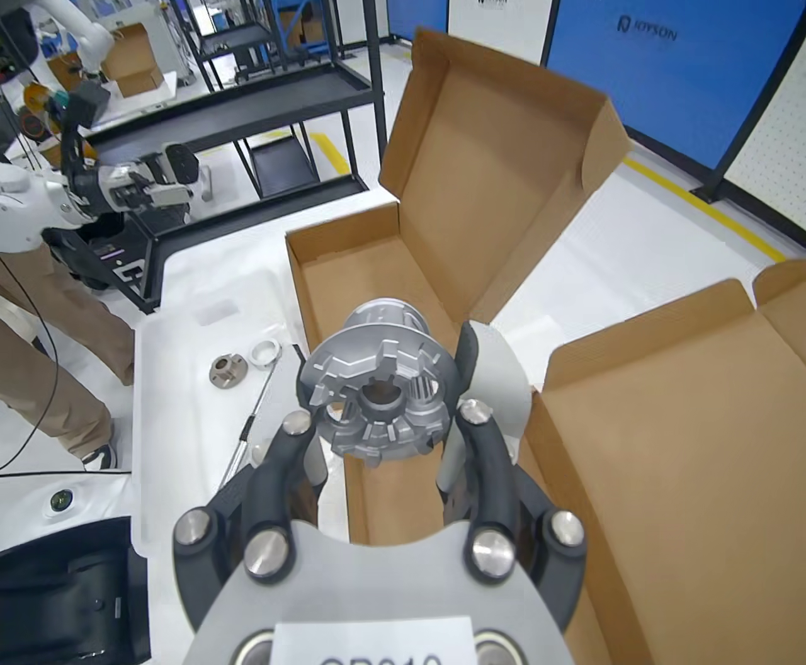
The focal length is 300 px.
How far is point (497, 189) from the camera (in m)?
0.336
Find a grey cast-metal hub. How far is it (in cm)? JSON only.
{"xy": [393, 359], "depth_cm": 9.9}
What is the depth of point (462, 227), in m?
0.394
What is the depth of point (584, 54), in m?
1.597
